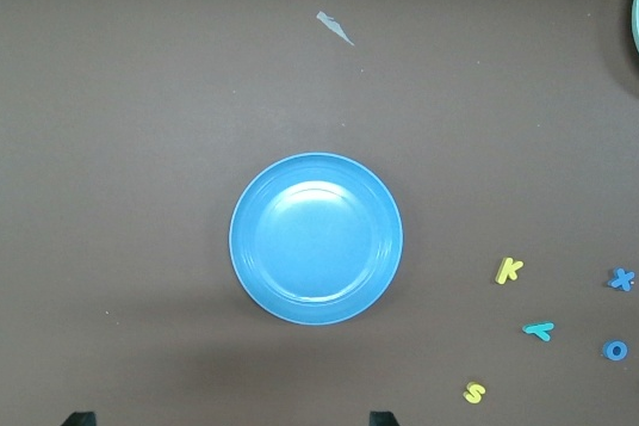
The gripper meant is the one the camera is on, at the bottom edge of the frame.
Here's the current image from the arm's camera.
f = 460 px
From the tips of the fingers, how far is it to the blue plate seen at [316, 229]? Answer: 397 millimeters
